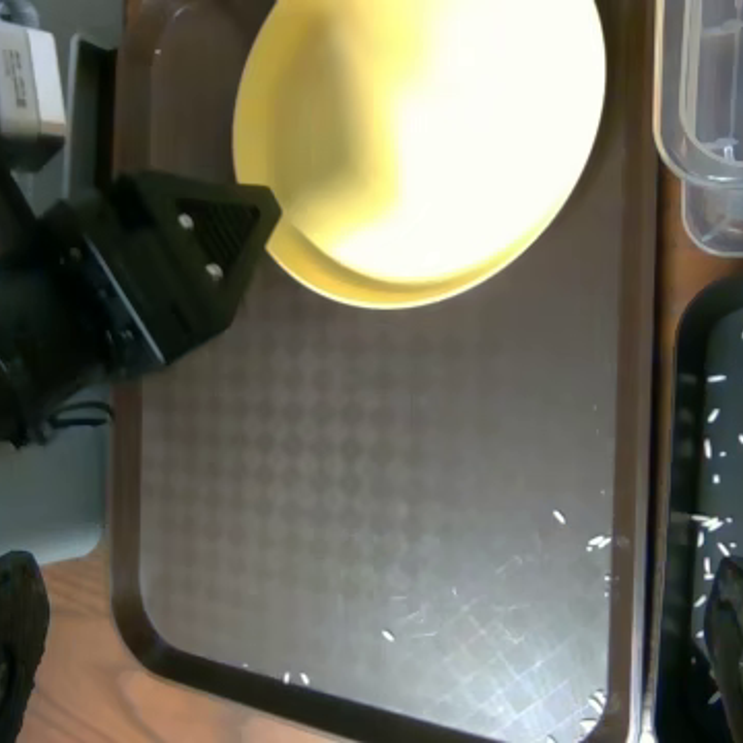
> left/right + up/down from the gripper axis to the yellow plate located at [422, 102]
The alignment correction needed for the yellow plate located at [422, 102] in the tool frame is 2.4 centimetres right and 5.4 centimetres up.
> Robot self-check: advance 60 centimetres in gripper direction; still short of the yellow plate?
nope
